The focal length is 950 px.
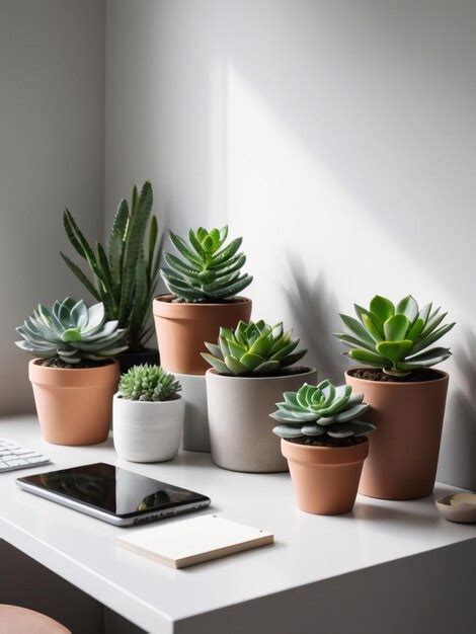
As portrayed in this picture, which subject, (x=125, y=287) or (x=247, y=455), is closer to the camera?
(x=247, y=455)

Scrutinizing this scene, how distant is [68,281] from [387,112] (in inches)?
32.1

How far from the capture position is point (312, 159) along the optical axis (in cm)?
150

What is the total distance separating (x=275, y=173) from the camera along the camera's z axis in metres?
1.57

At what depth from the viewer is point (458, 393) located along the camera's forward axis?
1.32 meters

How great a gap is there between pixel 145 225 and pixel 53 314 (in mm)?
287

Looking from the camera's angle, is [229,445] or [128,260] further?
[128,260]

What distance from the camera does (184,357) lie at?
154cm

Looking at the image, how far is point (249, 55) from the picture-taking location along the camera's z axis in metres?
1.60

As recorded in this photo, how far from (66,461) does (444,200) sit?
693 millimetres

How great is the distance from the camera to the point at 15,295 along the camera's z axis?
1.87 m

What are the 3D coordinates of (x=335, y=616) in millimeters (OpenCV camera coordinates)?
(104, 320, 1021)

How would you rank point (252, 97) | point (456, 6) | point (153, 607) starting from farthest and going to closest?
point (252, 97) → point (456, 6) → point (153, 607)

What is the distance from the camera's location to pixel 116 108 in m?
1.92

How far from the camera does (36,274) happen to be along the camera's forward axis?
1.89 metres

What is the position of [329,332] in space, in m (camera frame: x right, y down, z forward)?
(0.14, 0.02, 1.50)

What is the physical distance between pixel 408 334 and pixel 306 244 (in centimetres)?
33

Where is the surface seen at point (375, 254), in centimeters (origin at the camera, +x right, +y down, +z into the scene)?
(20, -9, 141)

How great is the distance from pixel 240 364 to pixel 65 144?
0.74 m

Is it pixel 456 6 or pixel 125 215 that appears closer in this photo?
pixel 456 6

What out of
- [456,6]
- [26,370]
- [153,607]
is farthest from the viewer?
[26,370]

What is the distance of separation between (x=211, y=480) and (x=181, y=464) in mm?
105

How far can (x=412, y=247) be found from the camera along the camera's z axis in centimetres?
135
